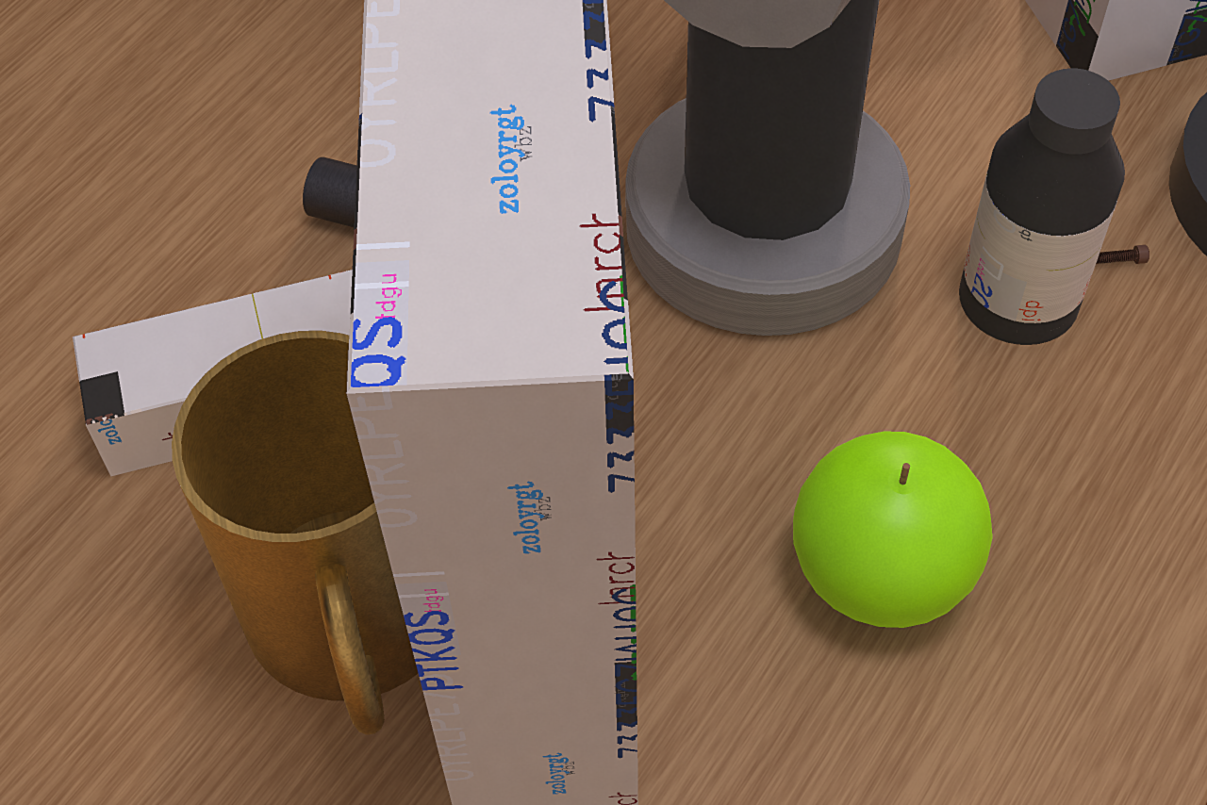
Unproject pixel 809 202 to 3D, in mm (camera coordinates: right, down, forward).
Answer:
(81, -78, 668)

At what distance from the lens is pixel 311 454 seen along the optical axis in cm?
61.6

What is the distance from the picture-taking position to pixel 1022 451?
66.5cm

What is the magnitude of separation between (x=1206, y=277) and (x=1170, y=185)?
1.95 inches

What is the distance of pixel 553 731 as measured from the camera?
0.458 m

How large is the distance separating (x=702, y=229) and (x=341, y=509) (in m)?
0.181

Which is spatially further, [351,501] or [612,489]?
[351,501]

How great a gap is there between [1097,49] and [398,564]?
0.497 metres

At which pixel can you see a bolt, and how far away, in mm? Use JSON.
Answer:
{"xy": [1123, 255], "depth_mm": 711}

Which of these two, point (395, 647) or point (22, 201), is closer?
point (395, 647)

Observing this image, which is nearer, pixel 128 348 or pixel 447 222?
pixel 447 222

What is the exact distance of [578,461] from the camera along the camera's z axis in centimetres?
34.7

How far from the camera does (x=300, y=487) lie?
62.9cm

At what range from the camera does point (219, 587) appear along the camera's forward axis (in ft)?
2.095

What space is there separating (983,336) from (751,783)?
0.217 meters

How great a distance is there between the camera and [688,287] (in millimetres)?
685

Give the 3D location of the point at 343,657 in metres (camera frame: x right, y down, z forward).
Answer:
(-0.079, 0.078, 0.522)

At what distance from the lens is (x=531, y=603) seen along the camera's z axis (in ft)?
1.301
